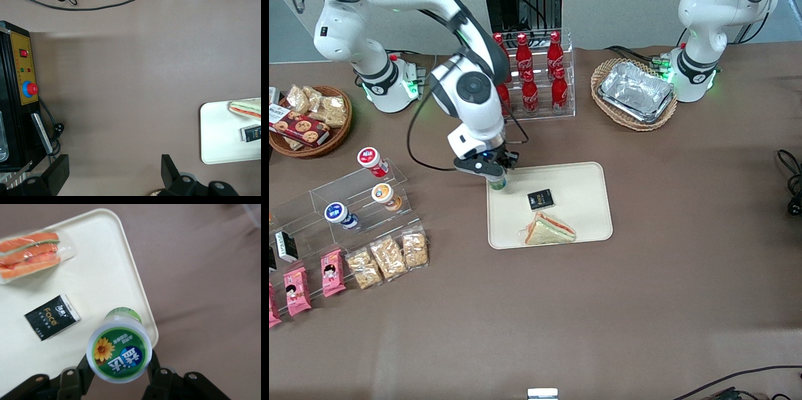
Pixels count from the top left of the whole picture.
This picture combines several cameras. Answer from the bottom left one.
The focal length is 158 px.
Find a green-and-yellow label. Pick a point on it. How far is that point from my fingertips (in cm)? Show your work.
Where the fingertips would meet: at (122, 356), depth ≈ 15.5 cm
Green-and-yellow label: at (119, 350), depth ≈ 13.2 cm
Forward = object depth - fingertip depth = 13.2 - 15.5 = -2.3 cm
Right of the fingertips ≈ -0.1 cm
Down from the fingertips ≈ -1.3 cm
Distance = √(forward² + right² + down²) = √((-2.3)² + (-0.1)² + (-1.3)²) = 2.6 cm
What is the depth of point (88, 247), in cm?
27.8
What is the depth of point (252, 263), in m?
0.292
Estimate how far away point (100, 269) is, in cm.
28.4
